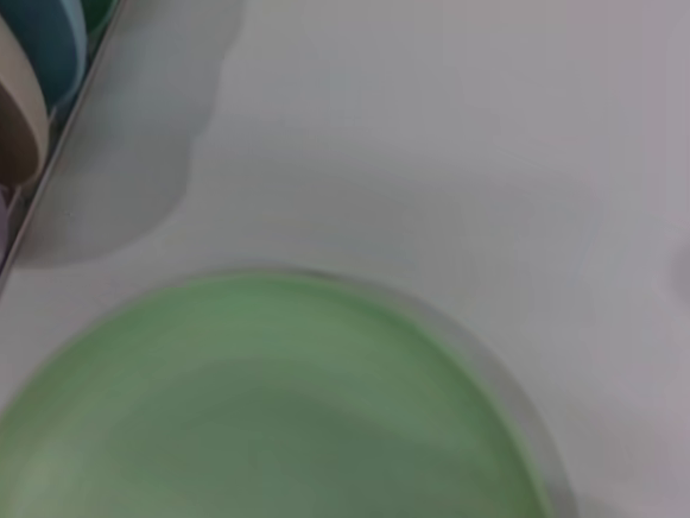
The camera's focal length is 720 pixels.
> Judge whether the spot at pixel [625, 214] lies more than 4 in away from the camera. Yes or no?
yes
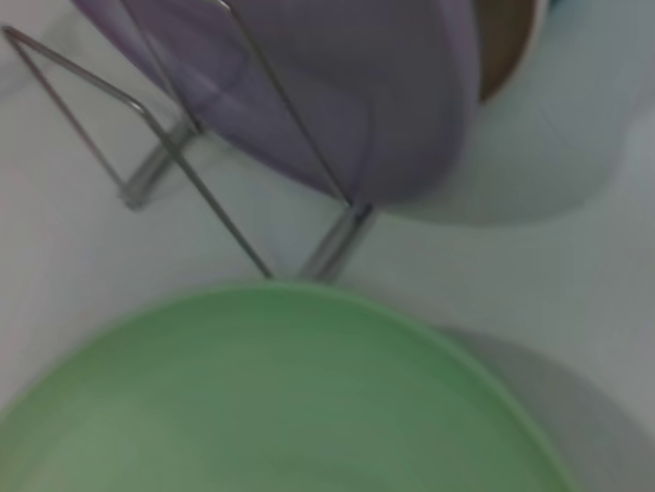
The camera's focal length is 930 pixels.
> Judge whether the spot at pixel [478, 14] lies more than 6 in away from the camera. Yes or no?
yes
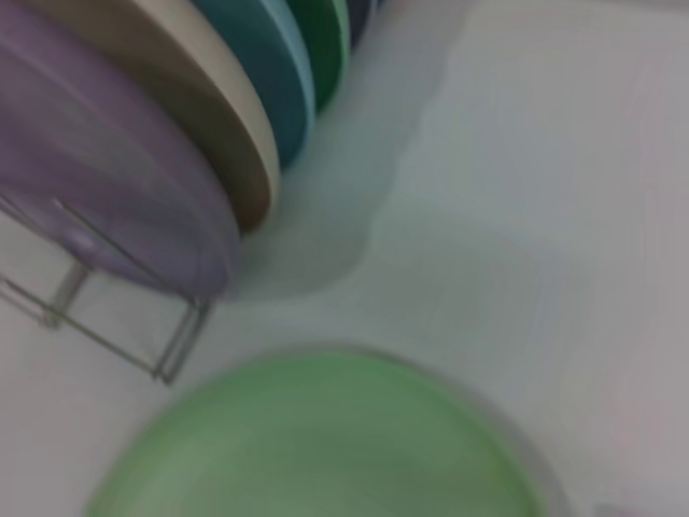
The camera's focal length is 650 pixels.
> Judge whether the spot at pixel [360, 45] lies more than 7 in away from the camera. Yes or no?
yes
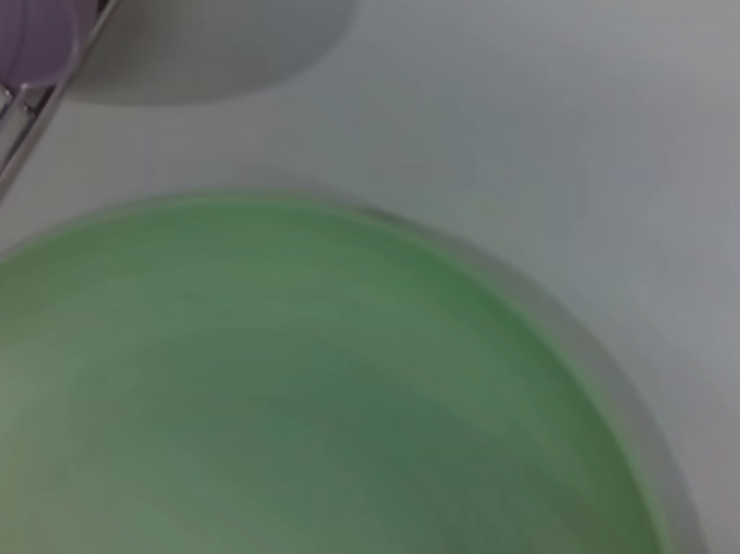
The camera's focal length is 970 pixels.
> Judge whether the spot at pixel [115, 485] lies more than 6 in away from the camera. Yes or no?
yes
